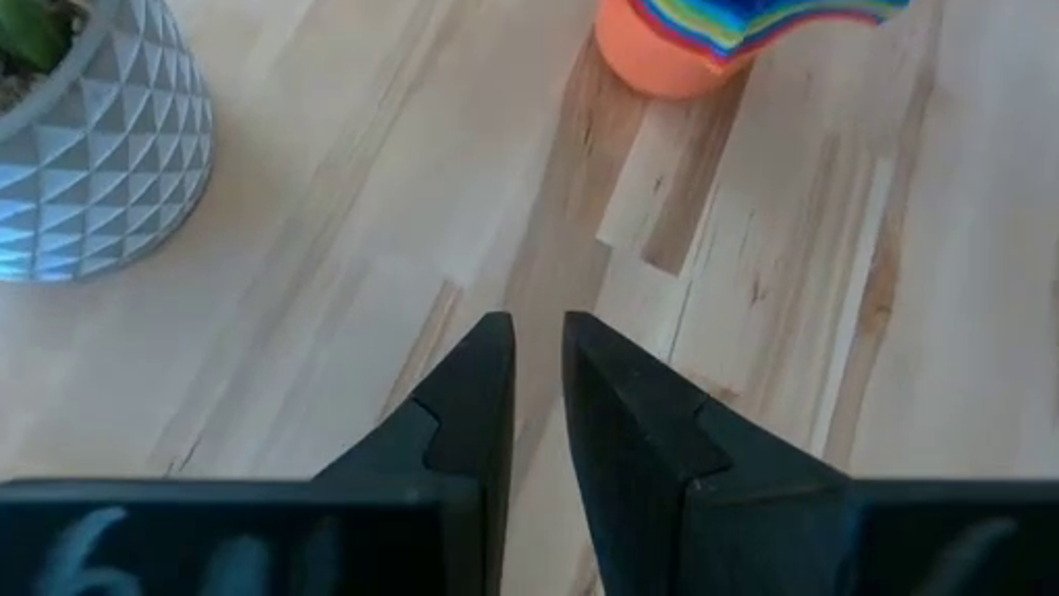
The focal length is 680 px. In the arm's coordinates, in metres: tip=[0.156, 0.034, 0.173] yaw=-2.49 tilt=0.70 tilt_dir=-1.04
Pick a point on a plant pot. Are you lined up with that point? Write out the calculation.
Plant pot: at (46, 200)
Where the gripper would land if lowered straight down: (464, 422)
Error right in the image: about -0.138 m
Error up in the image: about 0.061 m
Image right, in the arm's axes = (cos(yaw), sin(yaw)) = (cos(-2.49), sin(-2.49)) = (-0.795, -0.606)
Image up, in the arm's axes = (-sin(yaw), cos(yaw)) = (0.606, -0.795)
Move = error right * image right + error up * image up = -0.138 * (-0.795, -0.606) + 0.061 * (0.606, -0.795) = (0.147, 0.035) m
Goal = tip + move = (0.156, 0.034) + (0.147, 0.035) = (0.303, 0.069) m
Distance to move = sqrt(0.147^2 + 0.035^2) = 0.151 m
Lined up (within 0.02 m)? 0.151 >= 0.02, so no
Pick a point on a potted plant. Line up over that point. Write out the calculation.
Potted plant: at (13, 125)
Where the gripper would land if lowered straight down: (464, 422)
Error right in the image: about -0.131 m
Error up in the image: about 0.069 m
Image right, in the arm's axes = (cos(yaw), sin(yaw)) = (cos(-2.49), sin(-2.49)) = (-0.795, -0.606)
Image up, in the arm's axes = (-sin(yaw), cos(yaw)) = (0.606, -0.795)
Move = error right * image right + error up * image up = -0.131 * (-0.795, -0.606) + 0.069 * (0.606, -0.795) = (0.146, 0.025) m
Goal = tip + move = (0.156, 0.034) + (0.146, 0.025) = (0.302, 0.059) m
Distance to move = sqrt(0.146^2 + 0.025^2) = 0.148 m
Lined up before moving (within 0.02 m)? 0.148 >= 0.02, so no
